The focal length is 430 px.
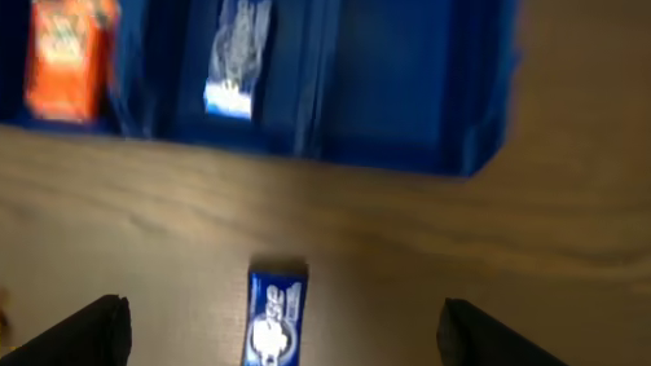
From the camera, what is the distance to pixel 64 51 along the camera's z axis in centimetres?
22.7

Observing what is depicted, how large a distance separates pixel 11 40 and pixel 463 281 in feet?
1.07

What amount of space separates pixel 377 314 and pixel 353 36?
19.1cm

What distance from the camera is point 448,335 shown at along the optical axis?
0.10 meters

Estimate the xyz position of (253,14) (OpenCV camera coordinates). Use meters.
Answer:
(-0.042, -0.098, 0.241)

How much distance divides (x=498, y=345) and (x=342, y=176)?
0.721 feet

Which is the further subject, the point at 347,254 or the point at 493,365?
the point at 347,254

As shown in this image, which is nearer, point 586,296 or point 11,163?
point 11,163

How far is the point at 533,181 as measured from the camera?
30.8 centimetres

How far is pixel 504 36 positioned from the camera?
0.22m

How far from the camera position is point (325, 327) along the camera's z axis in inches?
11.32

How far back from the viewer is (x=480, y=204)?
30.3cm

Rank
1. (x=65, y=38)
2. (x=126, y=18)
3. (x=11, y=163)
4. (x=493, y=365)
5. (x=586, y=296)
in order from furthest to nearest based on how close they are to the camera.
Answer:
(x=586, y=296)
(x=11, y=163)
(x=65, y=38)
(x=126, y=18)
(x=493, y=365)

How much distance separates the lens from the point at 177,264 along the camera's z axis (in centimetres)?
27.7

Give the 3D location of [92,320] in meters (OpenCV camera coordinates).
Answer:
(-0.044, 0.026, 0.077)

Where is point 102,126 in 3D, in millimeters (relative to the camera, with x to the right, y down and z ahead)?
(-135, -34, 244)

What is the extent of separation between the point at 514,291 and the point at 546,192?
7.3 centimetres

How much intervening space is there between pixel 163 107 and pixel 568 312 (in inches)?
11.92

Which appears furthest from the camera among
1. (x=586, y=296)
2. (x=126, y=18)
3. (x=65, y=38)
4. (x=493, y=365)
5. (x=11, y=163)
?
(x=586, y=296)

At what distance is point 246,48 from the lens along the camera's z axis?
0.24 m

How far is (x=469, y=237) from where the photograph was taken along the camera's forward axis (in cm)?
30.2

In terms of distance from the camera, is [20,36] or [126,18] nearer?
[126,18]

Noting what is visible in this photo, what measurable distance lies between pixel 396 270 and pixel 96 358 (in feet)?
0.77
